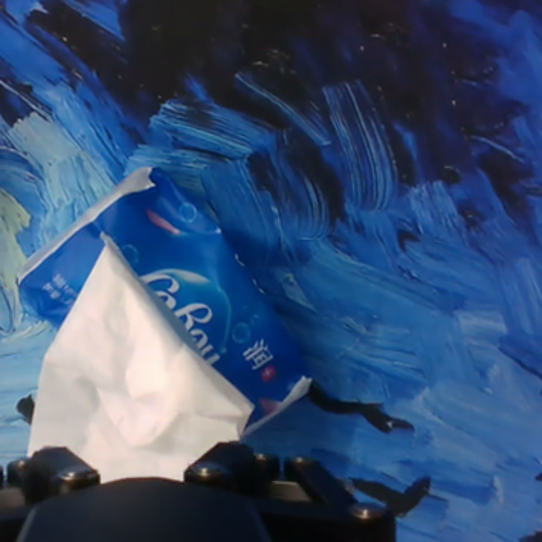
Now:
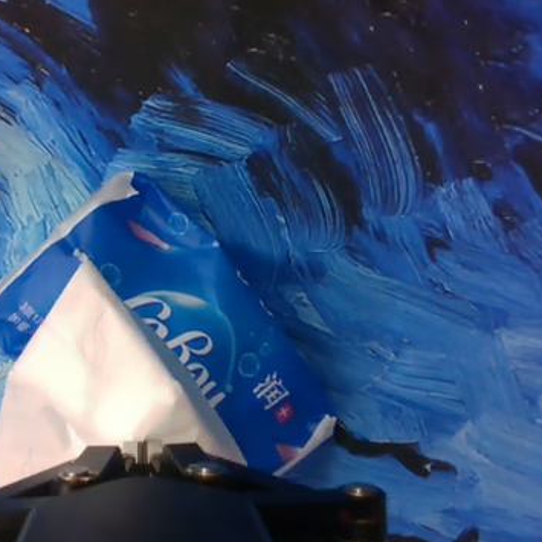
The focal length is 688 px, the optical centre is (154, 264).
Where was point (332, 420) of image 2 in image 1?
[307, 381]
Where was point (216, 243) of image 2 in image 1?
[218, 230]
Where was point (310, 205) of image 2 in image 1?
[301, 199]
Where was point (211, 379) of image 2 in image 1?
[209, 343]
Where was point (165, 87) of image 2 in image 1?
[181, 93]
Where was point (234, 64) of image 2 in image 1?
[241, 75]
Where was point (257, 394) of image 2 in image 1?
[246, 357]
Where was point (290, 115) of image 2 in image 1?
[287, 121]
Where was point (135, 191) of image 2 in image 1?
[152, 184]
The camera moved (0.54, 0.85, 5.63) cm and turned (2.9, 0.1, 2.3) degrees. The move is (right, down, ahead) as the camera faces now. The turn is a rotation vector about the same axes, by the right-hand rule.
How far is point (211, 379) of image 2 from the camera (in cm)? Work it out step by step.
Same point in image 1: (209, 343)
Lens distortion: small
Corrected for the turn = (209, 343) rotated by (-2.9, -0.1, -2.3) degrees = (212, 376)
Shift in y = 376 - 379 = -3 px, too small to triangulate
Estimated depth: about 27.3 cm
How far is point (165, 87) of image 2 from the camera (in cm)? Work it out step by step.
Same point in image 1: (181, 93)
Lens distortion: small
Corrected for the turn = (181, 93) rotated by (-2.9, -0.1, -2.3) degrees = (173, 129)
Shift in y = 129 - 87 = 42 px
Pixels from centre = 129 - 264 = -135 px
Depth = (focal length * move down - pixels from centre * move ahead) / shift = (688 * 0.85 - (-135) * 5.63) / 42 = (584.8 - (-760.05)) / 42 = 1344.85 / 42 = 32.0 cm
